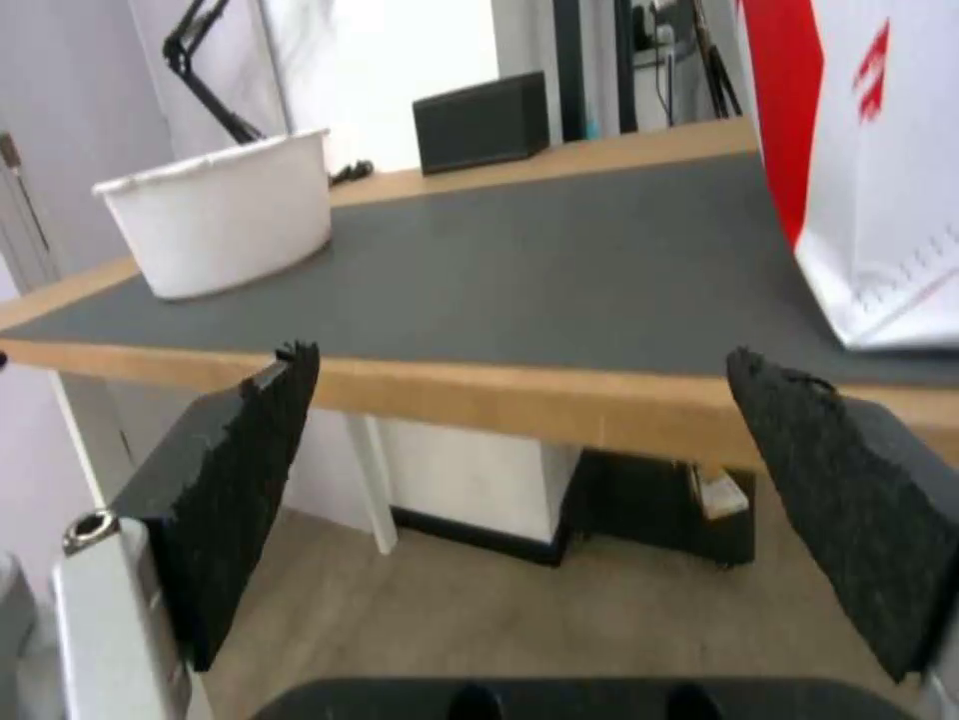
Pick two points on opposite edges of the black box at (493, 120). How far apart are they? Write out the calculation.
True span ≈ 22.3 cm
Opposite edges: (417, 133), (546, 112)
Apparent span = √((546 − 417)² + (133 − 112)²) = 131 px
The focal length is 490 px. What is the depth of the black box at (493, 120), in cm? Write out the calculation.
Distance from the camera = focal length × true span ÷ apparent span = 490 × 22.3 ÷ 131 = 83.4 cm
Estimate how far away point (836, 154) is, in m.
0.196
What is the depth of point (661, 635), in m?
1.040
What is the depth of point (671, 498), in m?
1.228
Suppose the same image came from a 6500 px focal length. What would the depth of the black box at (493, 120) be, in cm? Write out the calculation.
Distance from the camera = focal length × true span ÷ apparent span = 6500 × 22.3 ÷ 131 = 1106.5 cm
